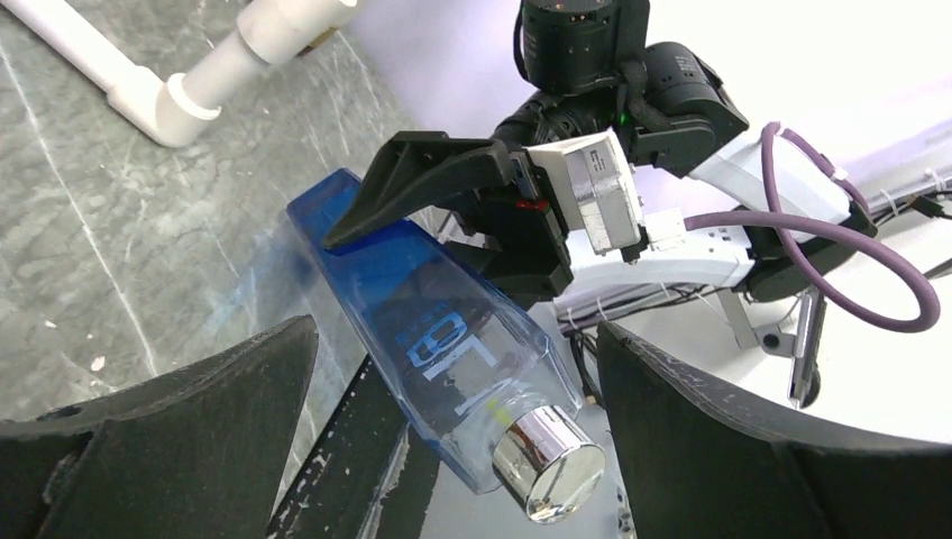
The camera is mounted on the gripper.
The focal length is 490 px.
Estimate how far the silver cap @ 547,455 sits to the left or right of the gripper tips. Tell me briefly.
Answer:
Something like 27 millimetres right.
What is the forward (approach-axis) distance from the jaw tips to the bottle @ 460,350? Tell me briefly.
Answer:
Still 15 millimetres.
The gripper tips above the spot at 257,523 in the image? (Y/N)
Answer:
Y.
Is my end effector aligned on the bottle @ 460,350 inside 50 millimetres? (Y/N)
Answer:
Y.
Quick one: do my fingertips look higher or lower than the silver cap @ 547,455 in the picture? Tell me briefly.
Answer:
The fingertips are higher in the picture.
